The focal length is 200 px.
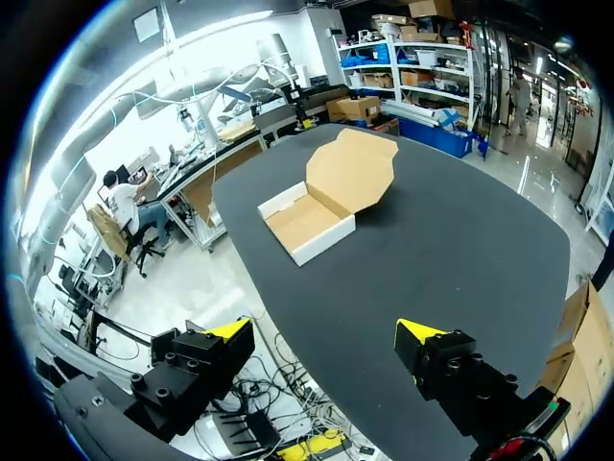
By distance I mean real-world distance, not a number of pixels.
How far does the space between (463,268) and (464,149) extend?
236.5cm

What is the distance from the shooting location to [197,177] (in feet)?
4.458

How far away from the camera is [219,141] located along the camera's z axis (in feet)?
4.114

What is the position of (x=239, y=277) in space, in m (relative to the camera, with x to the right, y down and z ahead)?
(-0.602, 0.232, 1.387)

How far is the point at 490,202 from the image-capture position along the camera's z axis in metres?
0.382

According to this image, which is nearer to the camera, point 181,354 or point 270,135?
point 181,354

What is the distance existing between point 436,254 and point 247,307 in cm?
115.7

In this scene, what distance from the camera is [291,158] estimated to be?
0.736 meters

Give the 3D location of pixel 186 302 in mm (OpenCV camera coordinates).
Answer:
(-1106, 463, 1344)

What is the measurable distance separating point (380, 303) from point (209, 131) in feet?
5.135

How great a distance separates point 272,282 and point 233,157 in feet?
4.725

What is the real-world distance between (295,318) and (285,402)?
735 millimetres

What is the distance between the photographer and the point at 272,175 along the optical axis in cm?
67.8

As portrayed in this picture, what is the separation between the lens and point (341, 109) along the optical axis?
1.917m

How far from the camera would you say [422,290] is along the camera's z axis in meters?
0.304

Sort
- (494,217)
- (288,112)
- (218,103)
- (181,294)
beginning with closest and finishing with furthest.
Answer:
1. (494,217)
2. (181,294)
3. (288,112)
4. (218,103)

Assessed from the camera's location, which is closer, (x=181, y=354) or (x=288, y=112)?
(x=181, y=354)

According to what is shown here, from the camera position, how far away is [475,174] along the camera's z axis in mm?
460

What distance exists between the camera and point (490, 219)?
351mm

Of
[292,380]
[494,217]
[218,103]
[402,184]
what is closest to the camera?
[494,217]

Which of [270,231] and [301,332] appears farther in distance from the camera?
[270,231]

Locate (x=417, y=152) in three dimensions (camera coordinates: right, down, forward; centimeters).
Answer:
(33.2, -32.1, 58.7)

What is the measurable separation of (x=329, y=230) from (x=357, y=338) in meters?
0.203
